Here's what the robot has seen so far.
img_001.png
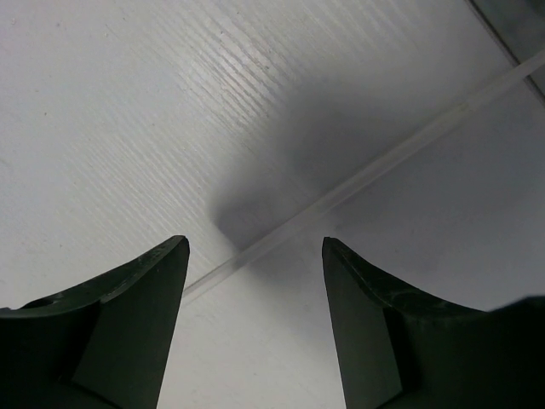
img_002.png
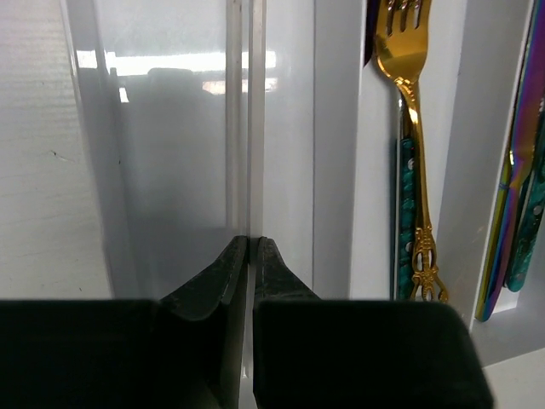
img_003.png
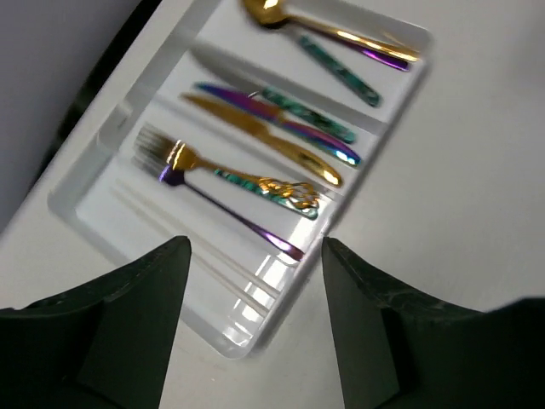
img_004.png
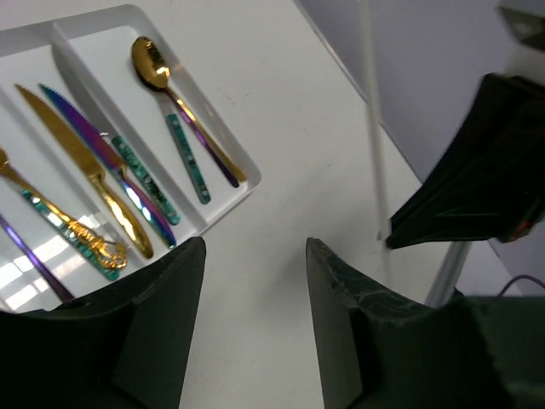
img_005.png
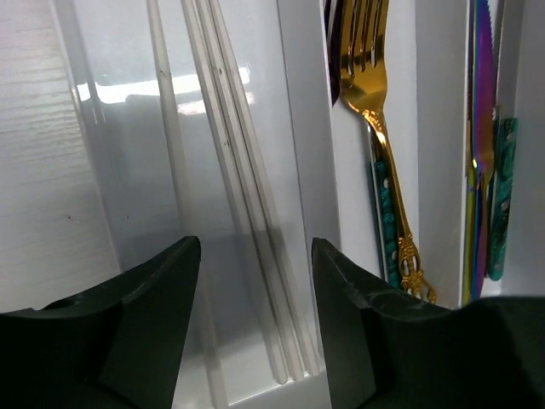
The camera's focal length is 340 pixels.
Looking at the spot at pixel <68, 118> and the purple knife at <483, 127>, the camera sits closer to the spot at pixel <68, 118>.
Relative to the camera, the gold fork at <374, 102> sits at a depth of 170 mm.
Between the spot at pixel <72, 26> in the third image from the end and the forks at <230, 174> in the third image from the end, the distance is 254 mm.
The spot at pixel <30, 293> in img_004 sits 291 mm from the camera.
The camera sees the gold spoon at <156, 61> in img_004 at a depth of 398 mm.
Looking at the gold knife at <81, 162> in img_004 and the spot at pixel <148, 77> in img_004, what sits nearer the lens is the gold knife at <81, 162> in img_004.
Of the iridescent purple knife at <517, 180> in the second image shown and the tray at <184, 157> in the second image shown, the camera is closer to the tray.
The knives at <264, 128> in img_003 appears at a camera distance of 365 mm.
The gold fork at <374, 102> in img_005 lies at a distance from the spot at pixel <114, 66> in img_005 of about 123 mm.
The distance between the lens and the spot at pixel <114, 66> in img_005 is 138 mm.
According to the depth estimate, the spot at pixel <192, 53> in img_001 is 139 mm from the camera.
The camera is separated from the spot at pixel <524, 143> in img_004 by 193 mm.
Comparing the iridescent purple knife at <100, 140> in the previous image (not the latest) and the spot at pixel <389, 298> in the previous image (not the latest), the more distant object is the iridescent purple knife at <100, 140> in the previous image (not the latest).
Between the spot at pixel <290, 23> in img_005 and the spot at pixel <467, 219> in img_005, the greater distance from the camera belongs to the spot at pixel <467, 219> in img_005.
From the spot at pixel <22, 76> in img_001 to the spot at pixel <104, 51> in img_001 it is 50 mm.
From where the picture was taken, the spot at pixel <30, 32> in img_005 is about 128 mm away.
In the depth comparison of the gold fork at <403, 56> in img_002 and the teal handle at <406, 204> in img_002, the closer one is the gold fork.
